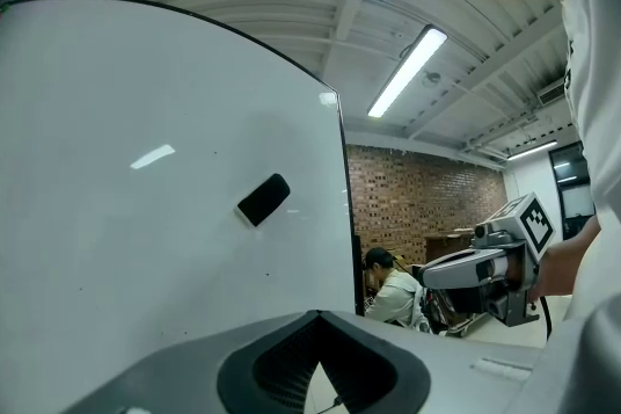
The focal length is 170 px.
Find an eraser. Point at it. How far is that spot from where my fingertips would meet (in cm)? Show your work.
Where the fingertips would meet: pixel (331, 308), depth ≈ 11.0 cm
Eraser: pixel (261, 198), depth ≈ 32.8 cm
Ahead = object depth − fingertip depth = 32.8 − 11.0 = 21.8 cm
Right of the fingertips ≈ -12.1 cm
Down from the fingertips ≈ -11.1 cm
Total distance = √(ahead² + right² + down²) = √(21.8² + (-12.1)² + (-11.1)²) = 27.3 cm
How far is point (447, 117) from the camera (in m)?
2.200
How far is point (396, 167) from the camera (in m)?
2.652
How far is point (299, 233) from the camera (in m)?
0.395
